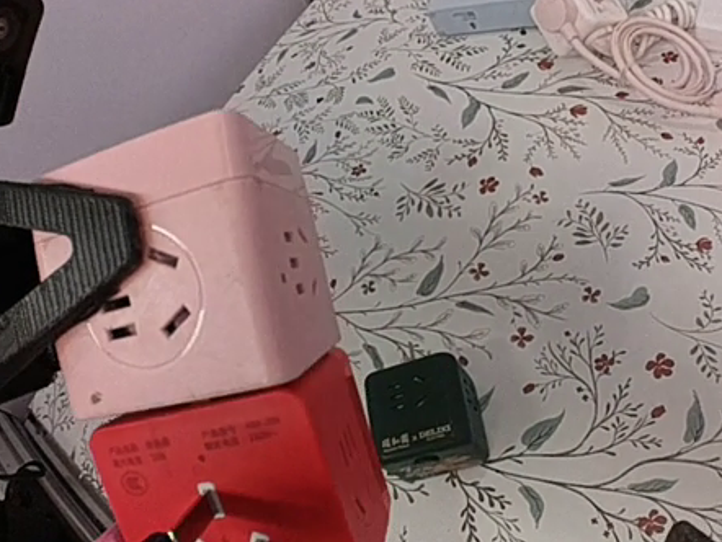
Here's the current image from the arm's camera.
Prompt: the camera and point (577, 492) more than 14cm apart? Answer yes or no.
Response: yes

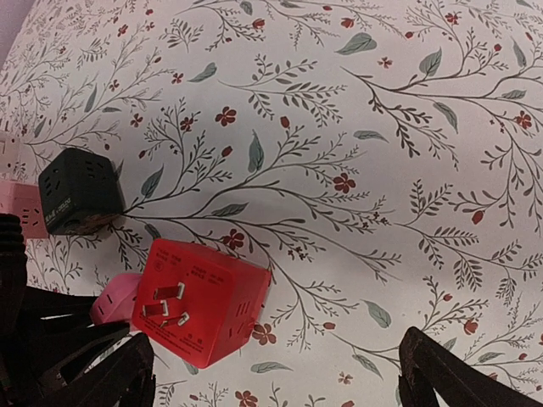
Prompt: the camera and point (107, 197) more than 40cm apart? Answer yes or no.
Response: no

